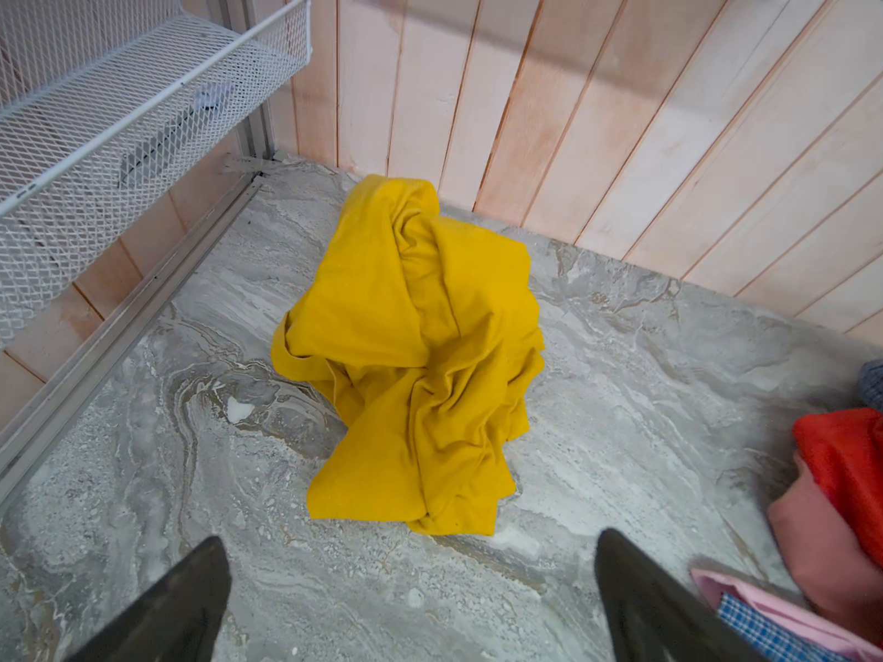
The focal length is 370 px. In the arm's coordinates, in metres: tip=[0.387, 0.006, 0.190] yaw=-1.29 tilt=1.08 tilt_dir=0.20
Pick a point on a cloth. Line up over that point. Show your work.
Cloth: pixel (413, 354)
Spot straight below the gripper: (369, 592)
Gap right in the picture ≈ 0.023 m
Gap up in the picture ≈ 0.140 m
Picture right, in the arm's axes = (cos(yaw), sin(yaw)) = (cos(-1.29), sin(-1.29)) = (0.277, -0.961)
Picture up, in the arm's axes = (-sin(yaw), cos(yaw)) = (0.961, 0.277)
Move = gap right × picture right + gap up × picture up = 0.023 × (0.277, -0.961) + 0.140 × (0.961, 0.277) = (0.141, 0.017) m
Target = tip + move = (0.387, 0.006) + (0.141, 0.017) = (0.528, 0.023) m
Distance to move = √(0.141² + 0.017²) = 0.142 m
Lined up before the move (within 0.02 m)? 0.142 ≥ 0.02, so no
